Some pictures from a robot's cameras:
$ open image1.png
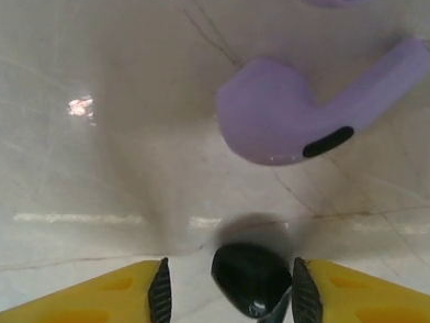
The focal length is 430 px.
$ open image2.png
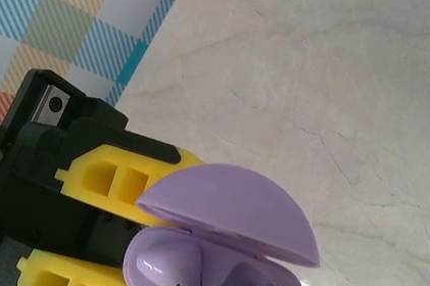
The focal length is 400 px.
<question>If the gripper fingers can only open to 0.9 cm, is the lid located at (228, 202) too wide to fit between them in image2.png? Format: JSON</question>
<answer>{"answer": true}</answer>
